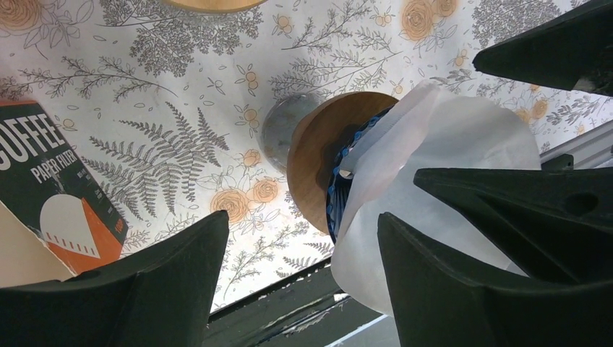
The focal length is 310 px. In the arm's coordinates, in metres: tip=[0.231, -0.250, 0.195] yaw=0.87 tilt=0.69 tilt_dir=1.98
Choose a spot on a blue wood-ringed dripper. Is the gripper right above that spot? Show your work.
Blue wood-ringed dripper: at (318, 166)
Going straight down, the gripper lands at: (241, 150)
Error right in the image: about 0.026 m
Error up in the image: about 0.013 m, ignoring height (the point only appears below the landing spot because of the viewpoint)
Image right, in the arm's axes = (cos(yaw), sin(yaw)) = (cos(0.87), sin(0.87)) = (0.645, 0.764)
Image up, in the arm's axes = (-sin(yaw), cos(yaw)) = (-0.764, 0.645)
Move = error right * image right + error up * image up = 0.026 * (0.645, 0.764) + 0.013 * (-0.764, 0.645) = (0.007, 0.028) m
Target = tip + move = (0.231, -0.250) + (0.007, 0.028) = (0.238, -0.222) m
Length of the move = sqrt(0.007^2 + 0.028^2) = 0.029 m
Lined up (within 0.02 m)? 0.029 >= 0.02, so no
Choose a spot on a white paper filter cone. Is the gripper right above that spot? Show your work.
White paper filter cone: at (463, 159)
Going straight down, the gripper lands at: (241, 150)
Error right in the image: about 0.070 m
Error up in the image: about 0.027 m, ignoring height (the point only appears below the landing spot because of the viewpoint)
Image right, in the arm's axes = (cos(yaw), sin(yaw)) = (cos(0.87), sin(0.87)) = (0.645, 0.764)
Image up, in the arm's axes = (-sin(yaw), cos(yaw)) = (-0.764, 0.645)
Move = error right * image right + error up * image up = 0.070 * (0.645, 0.764) + 0.027 * (-0.764, 0.645) = (0.025, 0.071) m
Target = tip + move = (0.231, -0.250) + (0.025, 0.071) = (0.256, -0.179) m
Length of the move = sqrt(0.025^2 + 0.071^2) = 0.075 m
Lined up (within 0.02 m)? 0.075 >= 0.02, so no
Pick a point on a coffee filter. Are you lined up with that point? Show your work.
Coffee filter: at (448, 144)
Going straight down, the gripper lands at: (241, 150)
Error right in the image: about 0.058 m
Error up in the image: about 0.035 m
Image right, in the arm's axes = (cos(yaw), sin(yaw)) = (cos(0.87), sin(0.87)) = (0.645, 0.764)
Image up, in the arm's axes = (-sin(yaw), cos(yaw)) = (-0.764, 0.645)
Move = error right * image right + error up * image up = 0.058 * (0.645, 0.764) + 0.035 * (-0.764, 0.645) = (0.011, 0.067) m
Target = tip + move = (0.231, -0.250) + (0.011, 0.067) = (0.242, -0.183) m
Length of the move = sqrt(0.011^2 + 0.067^2) = 0.068 m
Lined up (within 0.02 m)? 0.068 >= 0.02, so no
